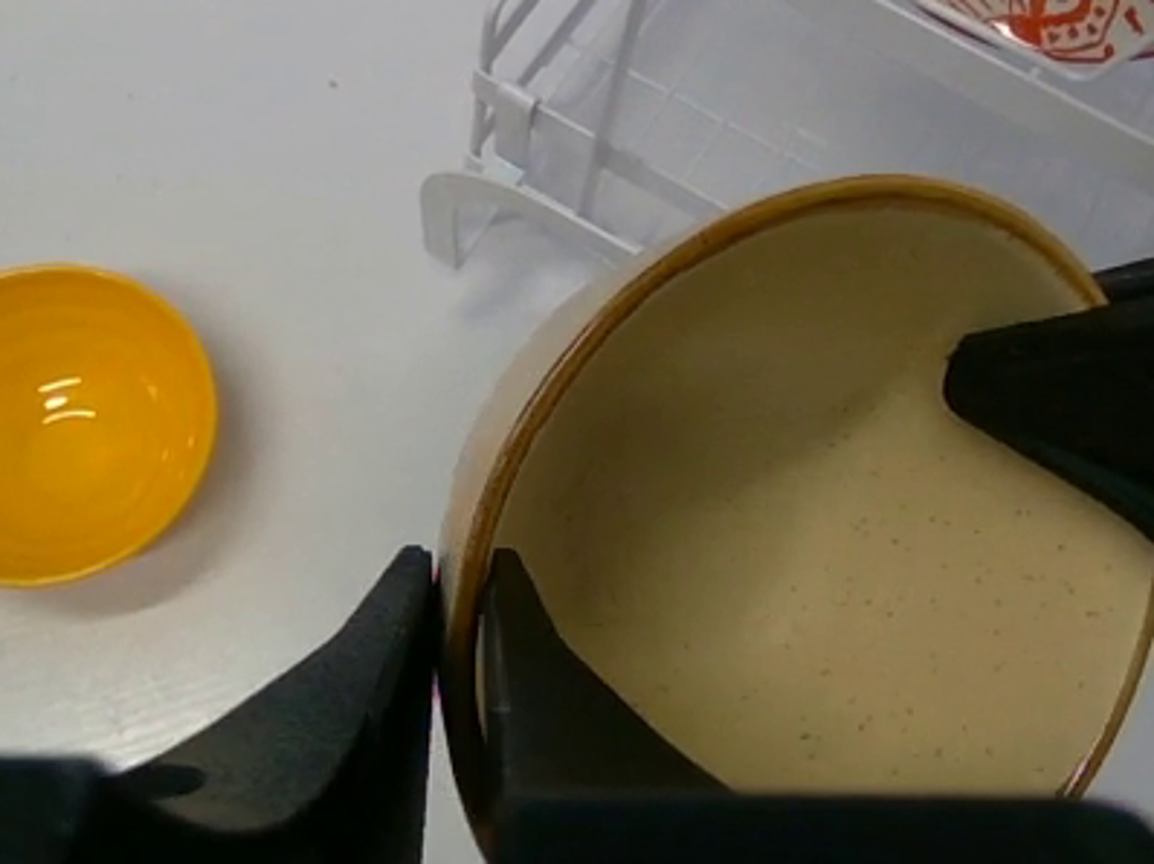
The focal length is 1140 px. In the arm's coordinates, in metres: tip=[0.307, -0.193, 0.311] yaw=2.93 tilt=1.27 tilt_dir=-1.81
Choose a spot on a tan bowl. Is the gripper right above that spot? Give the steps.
Tan bowl: pixel (836, 590)
Where the gripper would land: (461, 571)
Gap right in the picture ≈ 0.068 m
Gap up in the picture ≈ 0.011 m
Picture right, in the arm's axes = (cos(yaw), sin(yaw)) = (cos(2.93), sin(2.93)) = (-0.978, 0.210)
Picture up, in the arm's axes = (-sin(yaw), cos(yaw)) = (-0.210, -0.978)
Move = gap right × picture right + gap up × picture up = 0.068 × (-0.978, 0.210) + 0.011 × (-0.210, -0.978) = (-0.069, 0.004) m
New position = tip + move = (0.307, -0.193) + (-0.069, 0.004) = (0.238, -0.189) m
Distance to move = √((-0.069)² + 0.004²) = 0.069 m
Lined up (within 0.02 m)? 0.069 ≥ 0.02, so no
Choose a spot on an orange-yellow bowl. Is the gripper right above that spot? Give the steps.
Orange-yellow bowl: pixel (36, 421)
Where the gripper would land: (461, 571)
Gap right in the picture ≈ -0.153 m
Gap up in the picture ≈ 0.131 m
Picture right, in the arm's axes = (cos(yaw), sin(yaw)) = (cos(2.93), sin(2.93)) = (-0.978, 0.210)
Picture up, in the arm's axes = (-sin(yaw), cos(yaw)) = (-0.210, -0.978)
Move = gap right × picture right + gap up × picture up = -0.153 × (-0.978, 0.210) + 0.131 × (-0.210, -0.978) = (0.122, -0.160) m
New position = tip + move = (0.307, -0.193) + (0.122, -0.160) = (0.429, -0.353) m
Distance to move = √(0.122² + (-0.160)²) = 0.201 m
Lined up (within 0.02 m)? 0.201 ≥ 0.02, so no
